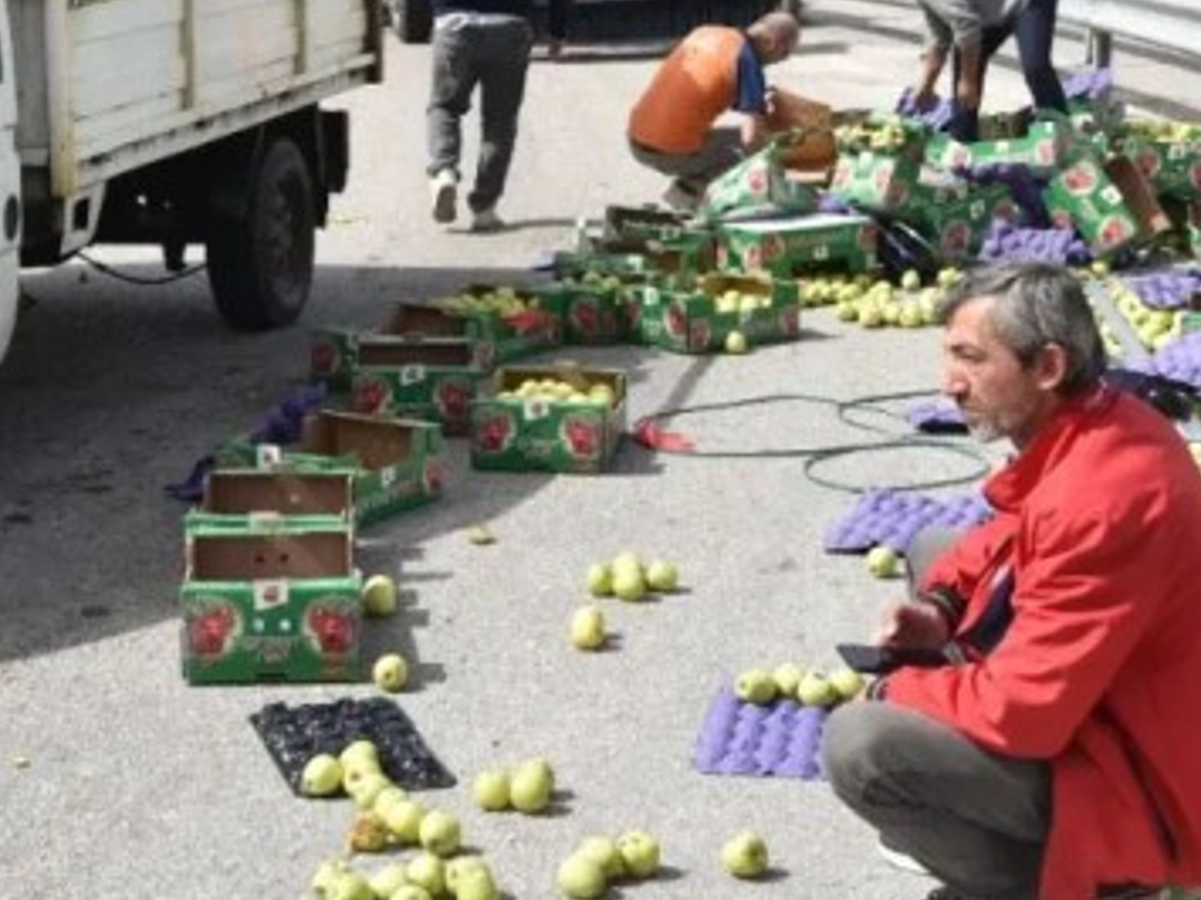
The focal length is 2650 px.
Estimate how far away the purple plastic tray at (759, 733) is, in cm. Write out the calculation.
Endpoints: (697, 733), (821, 733)
Real size ~ 27.8 cm
Size in pixels = 821 - 697 = 124 px
Depth = focal length * real size / size in pixels = 2650 * 27.8 / 124 = 594.1 cm
